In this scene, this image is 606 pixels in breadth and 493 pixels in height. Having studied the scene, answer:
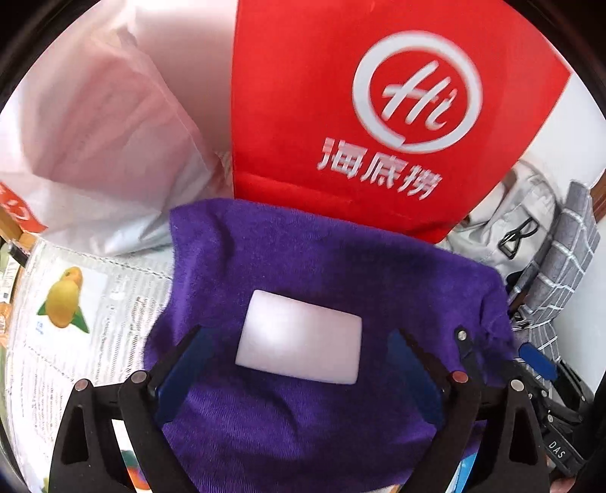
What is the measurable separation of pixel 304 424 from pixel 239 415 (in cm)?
4.8

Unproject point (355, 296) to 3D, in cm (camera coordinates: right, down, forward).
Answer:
(4.8, 2.8, 19.4)

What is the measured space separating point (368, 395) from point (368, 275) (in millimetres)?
104

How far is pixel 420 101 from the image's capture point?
0.323 feet

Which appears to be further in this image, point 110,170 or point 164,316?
point 164,316

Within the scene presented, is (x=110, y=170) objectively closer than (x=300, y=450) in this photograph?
Yes

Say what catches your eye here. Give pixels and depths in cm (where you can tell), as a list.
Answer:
- red paper bag (341, 113): 11.8 cm
- white foam block (297, 337): 14.1 cm
- white plastic bag (106, 132)
- purple towel (303, 265): 18.8 cm

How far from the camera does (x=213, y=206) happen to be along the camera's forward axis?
166 millimetres

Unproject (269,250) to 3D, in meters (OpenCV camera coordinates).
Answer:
(-0.023, -0.010, 0.181)

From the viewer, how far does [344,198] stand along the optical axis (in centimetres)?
18.4

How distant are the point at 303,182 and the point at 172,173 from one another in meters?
0.102

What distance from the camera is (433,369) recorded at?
0.070 m

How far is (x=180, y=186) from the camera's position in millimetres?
159

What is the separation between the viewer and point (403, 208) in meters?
0.182

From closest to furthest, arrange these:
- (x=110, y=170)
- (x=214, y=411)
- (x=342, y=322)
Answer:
(x=110, y=170), (x=214, y=411), (x=342, y=322)

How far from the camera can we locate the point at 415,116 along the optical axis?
0.109 metres

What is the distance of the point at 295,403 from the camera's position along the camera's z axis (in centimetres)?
14.5

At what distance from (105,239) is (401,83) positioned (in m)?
0.229
